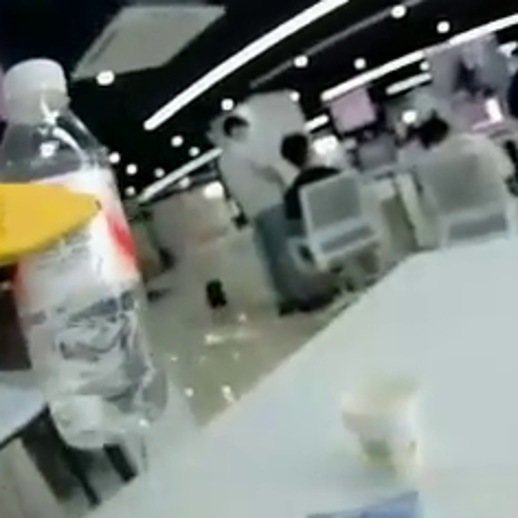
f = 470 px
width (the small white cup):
6 centimetres.
